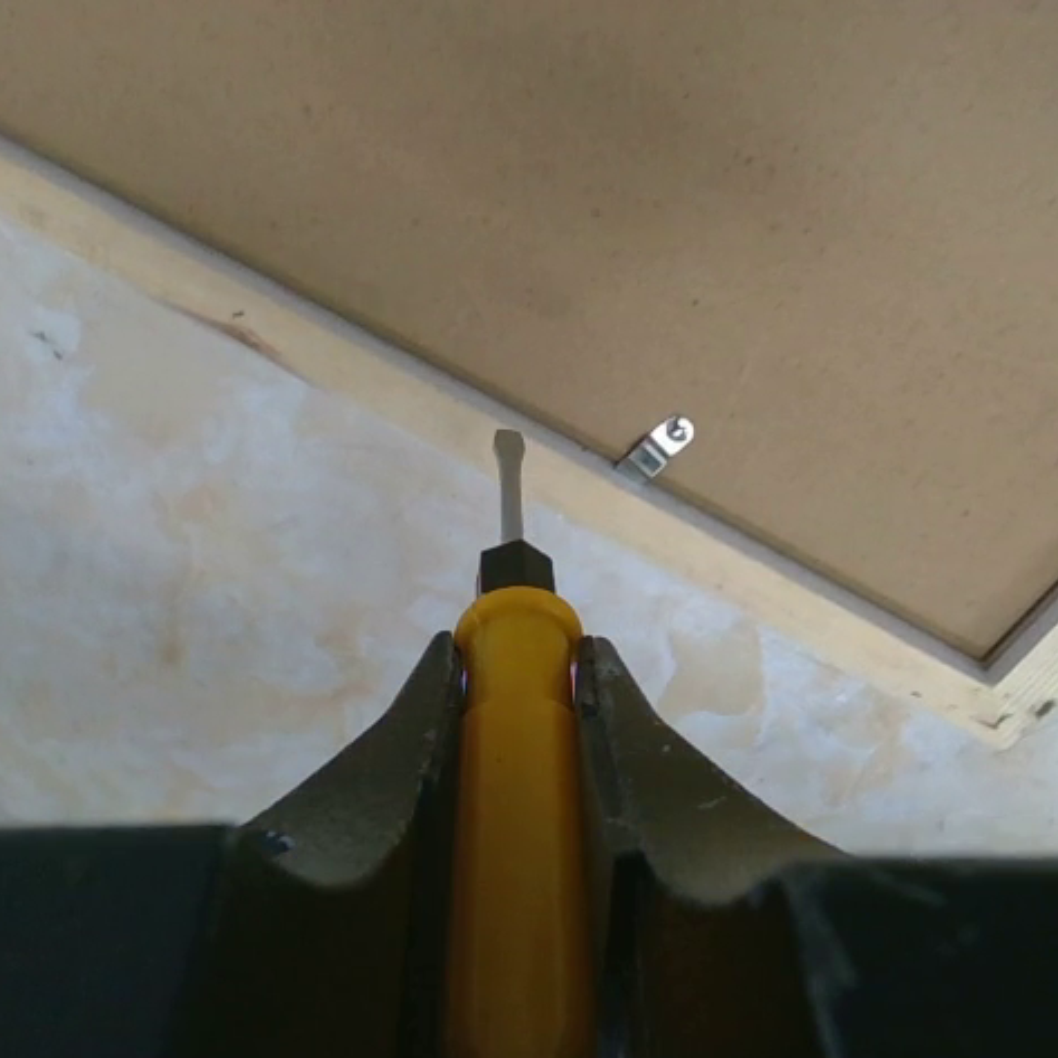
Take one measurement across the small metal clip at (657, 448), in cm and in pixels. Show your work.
True span: about 1.9 cm
Edge pixels: (631, 475), (688, 418)
Span in the image = sqrt((688 - 631)^2 + (475 - 418)^2) = 81 px
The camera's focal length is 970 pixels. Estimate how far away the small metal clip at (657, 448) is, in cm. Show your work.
Distance = focal length * true span / span in the image = 970 * 1.9 / 81 = 22.8 cm
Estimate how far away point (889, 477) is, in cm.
22.4
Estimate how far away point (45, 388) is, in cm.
27.0
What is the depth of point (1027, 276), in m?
0.197
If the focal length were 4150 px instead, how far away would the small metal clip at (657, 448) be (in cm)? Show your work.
Distance = focal length * true span / span in the image = 4150 * 1.9 / 81 = 97.3 cm
